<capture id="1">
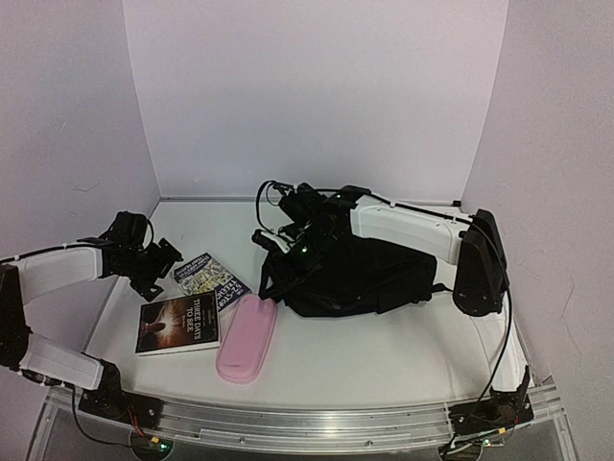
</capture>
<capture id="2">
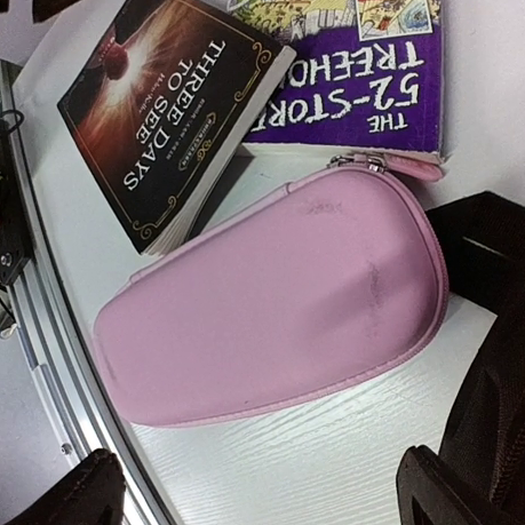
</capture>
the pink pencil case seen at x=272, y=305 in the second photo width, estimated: 9.8 centimeters
